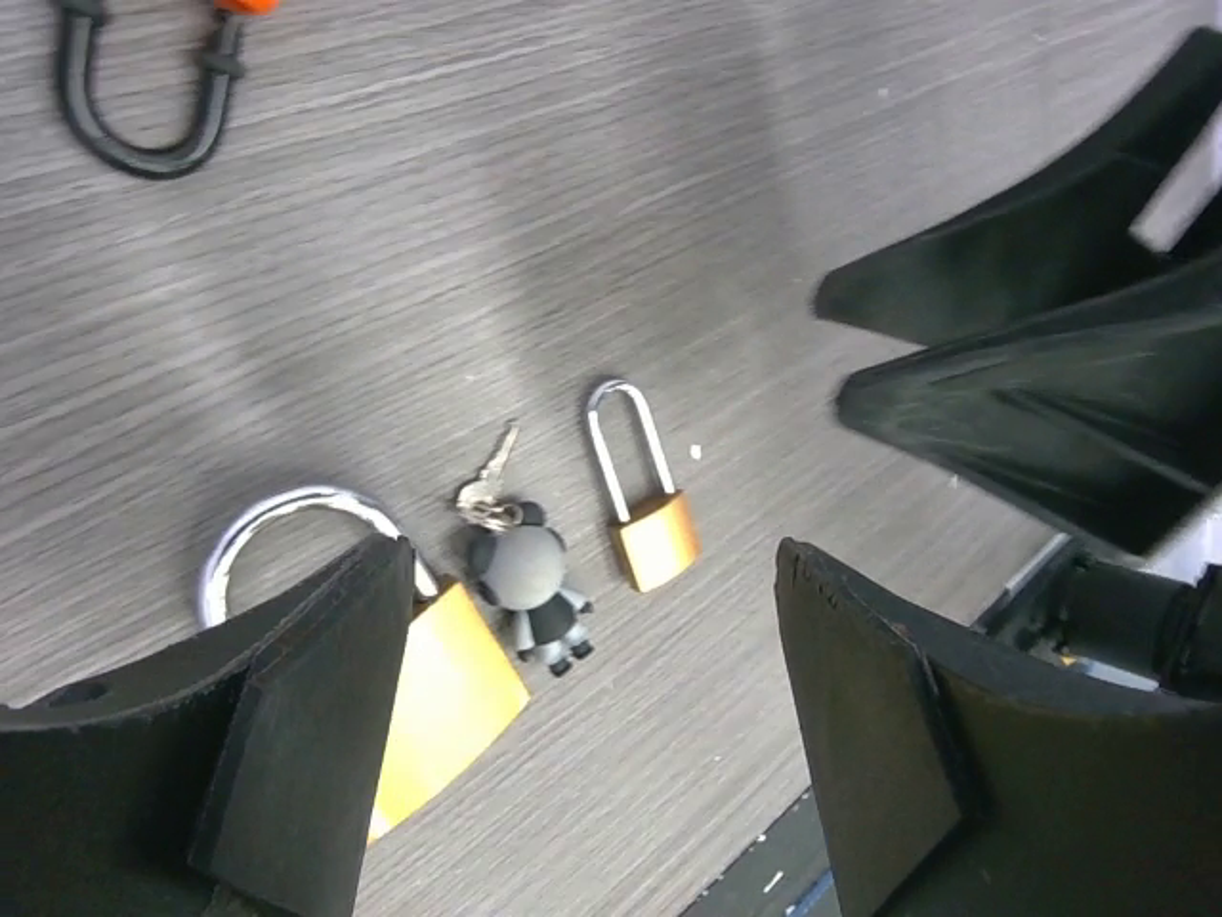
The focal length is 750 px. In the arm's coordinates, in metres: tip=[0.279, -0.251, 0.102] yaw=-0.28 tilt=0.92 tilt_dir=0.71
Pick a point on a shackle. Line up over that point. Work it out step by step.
Shackle: at (608, 386)
Going straight down, the gripper lands at: (422, 489)
Error right in the picture ≈ 0.065 m
Error up in the picture ≈ 0.028 m
Picture right, in the arm's axes = (cos(yaw), sin(yaw)) = (cos(-0.28), sin(-0.28)) = (0.961, -0.276)
Picture up, in the arm's axes = (-sin(yaw), cos(yaw)) = (0.276, 0.961)
Move = error right · picture right + error up · picture up = 0.065 · (0.961, -0.276) + 0.028 · (0.276, 0.961) = (0.070, 0.009) m
Target = tip + move = (0.279, -0.251) + (0.070, 0.009) = (0.349, -0.242) m
Distance to move = √(0.070² + 0.009²) = 0.071 m
Lined up already (within 0.02 m)? 0.071 ≥ 0.02, so no
